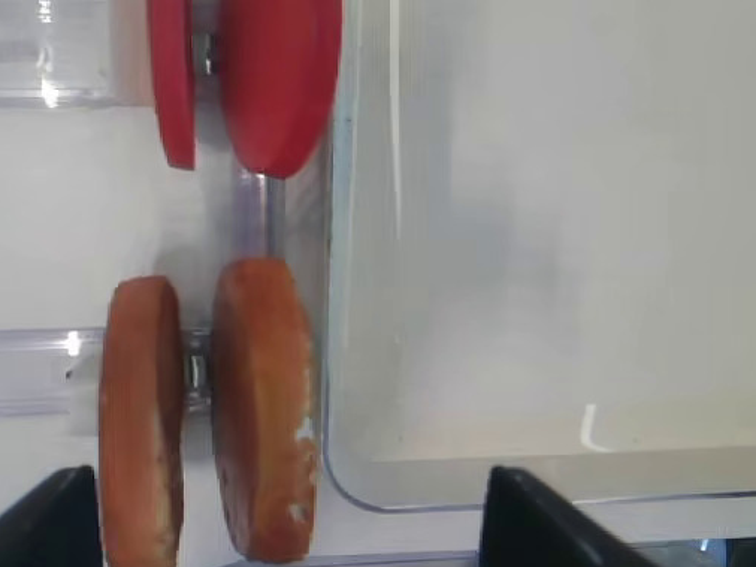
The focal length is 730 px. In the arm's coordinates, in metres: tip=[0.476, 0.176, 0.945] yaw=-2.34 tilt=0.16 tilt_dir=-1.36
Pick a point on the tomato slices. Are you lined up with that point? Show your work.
Tomato slices: pixel (250, 75)
Going straight down, the gripper lands at: (262, 364)
Offset right in the image ~ -0.001 m
Offset up in the image ~ 0.076 m
Image right, in the arm's axes = (cos(yaw), sin(yaw)) = (cos(-2.34), sin(-2.34)) = (-0.696, -0.718)
Image up, in the arm's axes = (-sin(yaw), cos(yaw)) = (0.718, -0.696)
Move = offset right * image right + offset up * image up = -0.001 * (-0.696, -0.718) + 0.076 * (0.718, -0.696) = (0.055, -0.052) m
Target = tip + move = (0.476, 0.176) + (0.055, -0.052) = (0.531, 0.124) m
Distance to move = sqrt(0.055**2 + (-0.052)**2) = 0.076 m
Lined up (within 0.02 m)? 0.076 >= 0.02, so no
